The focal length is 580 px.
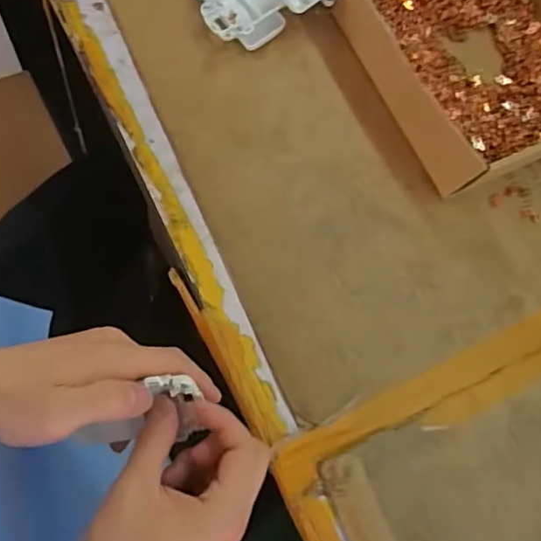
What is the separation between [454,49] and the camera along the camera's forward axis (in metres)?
0.53

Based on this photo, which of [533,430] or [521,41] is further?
[521,41]

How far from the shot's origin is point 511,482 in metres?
0.46

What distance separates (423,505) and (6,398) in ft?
0.97

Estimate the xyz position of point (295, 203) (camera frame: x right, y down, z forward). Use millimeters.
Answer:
(20, -58, 487)

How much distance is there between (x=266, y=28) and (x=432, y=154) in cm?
18.2

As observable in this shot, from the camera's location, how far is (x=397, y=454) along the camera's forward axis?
17.57 inches

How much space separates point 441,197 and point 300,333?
0.562 ft

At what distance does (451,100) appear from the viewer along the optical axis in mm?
499

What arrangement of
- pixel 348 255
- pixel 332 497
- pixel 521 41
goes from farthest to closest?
1. pixel 521 41
2. pixel 348 255
3. pixel 332 497

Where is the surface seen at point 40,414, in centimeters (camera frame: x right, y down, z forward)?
(-12.7, 7.9, 31.5)

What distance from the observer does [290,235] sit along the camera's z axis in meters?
0.48

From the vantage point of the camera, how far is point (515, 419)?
0.47 metres

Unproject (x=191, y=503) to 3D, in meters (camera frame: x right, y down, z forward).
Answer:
(-0.044, 0.125, 0.323)

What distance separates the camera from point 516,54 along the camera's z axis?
1.755ft

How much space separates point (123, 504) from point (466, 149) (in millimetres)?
342

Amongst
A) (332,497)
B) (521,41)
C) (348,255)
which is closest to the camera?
(332,497)

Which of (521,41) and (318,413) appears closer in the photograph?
(318,413)

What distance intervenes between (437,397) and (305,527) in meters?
0.14

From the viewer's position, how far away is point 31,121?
84.3 cm

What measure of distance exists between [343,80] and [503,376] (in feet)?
0.92

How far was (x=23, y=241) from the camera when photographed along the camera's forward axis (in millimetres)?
603

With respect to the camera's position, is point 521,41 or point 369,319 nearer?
point 369,319
